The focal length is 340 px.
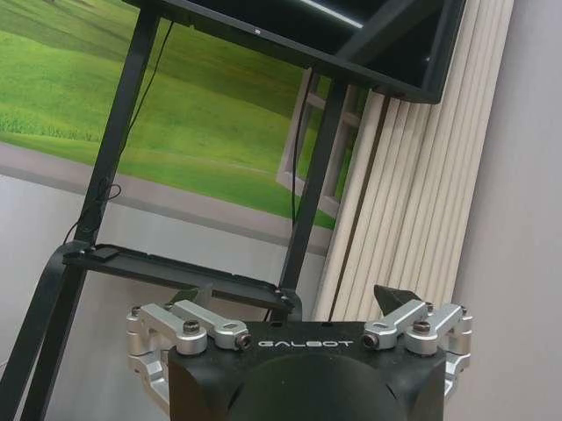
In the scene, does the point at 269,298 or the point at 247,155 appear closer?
the point at 269,298

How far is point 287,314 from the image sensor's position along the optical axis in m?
0.816

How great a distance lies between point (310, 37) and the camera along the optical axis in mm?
808

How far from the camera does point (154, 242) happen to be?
985mm

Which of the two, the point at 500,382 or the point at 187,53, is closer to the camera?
the point at 500,382

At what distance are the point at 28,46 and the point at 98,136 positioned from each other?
29.7 centimetres

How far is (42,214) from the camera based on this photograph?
936 mm

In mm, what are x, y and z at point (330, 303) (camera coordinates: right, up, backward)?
(144, -244, -937)

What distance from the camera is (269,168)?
103.2cm

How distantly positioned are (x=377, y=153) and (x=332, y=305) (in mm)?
435

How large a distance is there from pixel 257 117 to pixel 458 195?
0.620 metres

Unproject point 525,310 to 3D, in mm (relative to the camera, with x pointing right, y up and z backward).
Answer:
(569, -223, -787)

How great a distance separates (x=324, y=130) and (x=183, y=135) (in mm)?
403

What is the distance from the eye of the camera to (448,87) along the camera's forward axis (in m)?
0.966

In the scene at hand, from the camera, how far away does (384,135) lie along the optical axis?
0.946 meters

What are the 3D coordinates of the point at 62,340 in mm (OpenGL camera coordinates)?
(-513, -306, -819)

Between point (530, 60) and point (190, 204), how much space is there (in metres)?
1.028

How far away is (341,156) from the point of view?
1.066 meters

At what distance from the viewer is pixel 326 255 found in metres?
1.065

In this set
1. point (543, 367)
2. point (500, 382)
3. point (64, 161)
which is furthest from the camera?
point (64, 161)

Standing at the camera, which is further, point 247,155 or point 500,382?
point 247,155

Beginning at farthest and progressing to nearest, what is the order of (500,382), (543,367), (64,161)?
1. (64,161)
2. (500,382)
3. (543,367)

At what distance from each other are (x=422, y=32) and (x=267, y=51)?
393 mm
